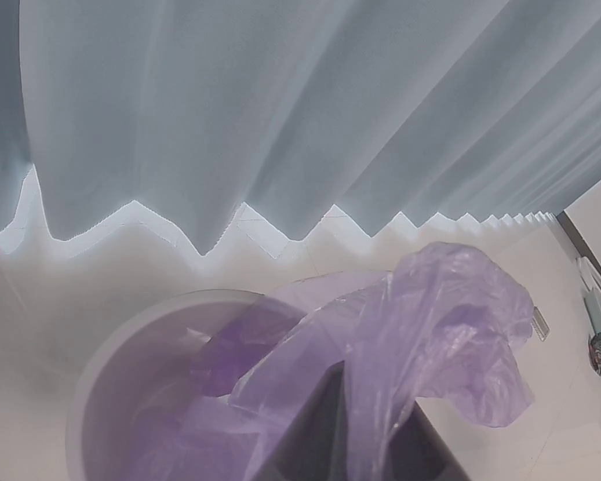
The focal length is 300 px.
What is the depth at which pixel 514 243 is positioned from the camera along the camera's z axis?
43.04 inches

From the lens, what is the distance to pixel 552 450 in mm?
561

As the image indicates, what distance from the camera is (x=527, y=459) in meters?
0.524

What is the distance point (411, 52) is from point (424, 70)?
2.2 centimetres

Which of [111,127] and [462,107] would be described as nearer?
[111,127]

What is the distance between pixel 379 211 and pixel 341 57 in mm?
385

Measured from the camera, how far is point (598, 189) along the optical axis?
1.365 m

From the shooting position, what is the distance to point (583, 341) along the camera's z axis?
3.154ft

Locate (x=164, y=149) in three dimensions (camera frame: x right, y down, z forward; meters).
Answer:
(-0.172, -0.109, 0.353)

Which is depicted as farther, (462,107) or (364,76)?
(462,107)

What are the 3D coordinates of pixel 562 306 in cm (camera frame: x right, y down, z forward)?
(115.7, 33.2, 102.9)

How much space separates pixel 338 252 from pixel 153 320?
0.488 m

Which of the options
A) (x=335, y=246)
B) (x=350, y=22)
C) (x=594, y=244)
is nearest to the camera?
(x=350, y=22)

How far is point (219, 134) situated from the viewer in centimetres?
30.5

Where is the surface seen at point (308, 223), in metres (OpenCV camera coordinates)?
(0.012, -0.025, 0.462)

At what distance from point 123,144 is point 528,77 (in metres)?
0.580

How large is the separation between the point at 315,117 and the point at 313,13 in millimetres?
138

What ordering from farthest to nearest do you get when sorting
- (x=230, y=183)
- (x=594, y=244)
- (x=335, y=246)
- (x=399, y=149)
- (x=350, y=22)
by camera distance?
1. (x=594, y=244)
2. (x=335, y=246)
3. (x=399, y=149)
4. (x=230, y=183)
5. (x=350, y=22)

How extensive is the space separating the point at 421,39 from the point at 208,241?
378 millimetres

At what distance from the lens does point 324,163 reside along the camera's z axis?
1.215ft

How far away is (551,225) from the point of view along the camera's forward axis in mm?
1562

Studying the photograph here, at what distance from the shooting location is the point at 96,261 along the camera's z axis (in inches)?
18.18
